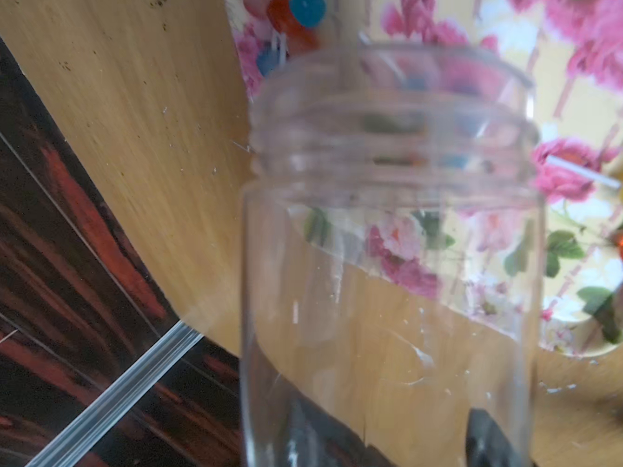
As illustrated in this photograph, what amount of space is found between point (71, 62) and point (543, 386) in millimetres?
413

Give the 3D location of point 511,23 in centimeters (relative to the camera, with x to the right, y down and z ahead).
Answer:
(6.7, -6.7, 9.7)

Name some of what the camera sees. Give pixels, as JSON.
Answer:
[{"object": "empty jar", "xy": [392, 258]}]

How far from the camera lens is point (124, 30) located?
22.6 centimetres

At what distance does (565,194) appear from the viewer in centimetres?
11.3

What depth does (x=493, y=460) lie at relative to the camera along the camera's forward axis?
56 millimetres

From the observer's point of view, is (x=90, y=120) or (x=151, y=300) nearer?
(x=90, y=120)

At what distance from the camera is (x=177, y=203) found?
32.9cm

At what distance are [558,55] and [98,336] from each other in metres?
0.653

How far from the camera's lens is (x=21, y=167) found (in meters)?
0.414

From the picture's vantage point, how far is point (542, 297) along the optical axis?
0.470ft

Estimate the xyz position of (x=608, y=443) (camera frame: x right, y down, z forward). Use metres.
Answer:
(0.214, 0.144, 0.181)

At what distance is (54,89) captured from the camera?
32.6 cm

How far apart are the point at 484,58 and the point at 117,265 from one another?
56.8cm

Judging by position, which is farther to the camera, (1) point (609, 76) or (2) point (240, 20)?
(2) point (240, 20)

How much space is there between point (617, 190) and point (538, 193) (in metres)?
0.028

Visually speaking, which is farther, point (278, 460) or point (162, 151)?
point (162, 151)

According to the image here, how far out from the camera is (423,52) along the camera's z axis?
0.118 meters
